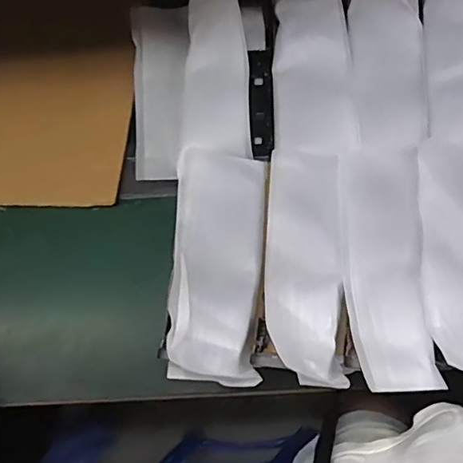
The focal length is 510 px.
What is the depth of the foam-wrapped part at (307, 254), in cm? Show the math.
Edges: (295, 150), (307, 385)
Real span ≈ 23.5 cm
Span in pixels = √((307 - 295)² + (385 - 150)²) = 235 px
Distance from the camera = focal length · real span / span in pixels = 510 · 23.5 / 235 = 51.0 cm
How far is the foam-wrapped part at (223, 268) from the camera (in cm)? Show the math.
Edges: (219, 152), (211, 381)
Real span ≈ 23.2 cm
Span in pixels = √((219 - 211)² + (381 - 152)²) = 229 px
Distance from the camera = focal length · real span / span in pixels = 510 · 23.2 / 229 = 51.7 cm
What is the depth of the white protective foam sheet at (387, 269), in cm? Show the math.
Edges: (371, 151), (402, 391)
Real span ≈ 23.7 cm
Span in pixels = √((402 - 371)² + (391 - 151)²) = 242 px
Distance from the camera = focal length · real span / span in pixels = 510 · 23.7 / 242 = 49.9 cm
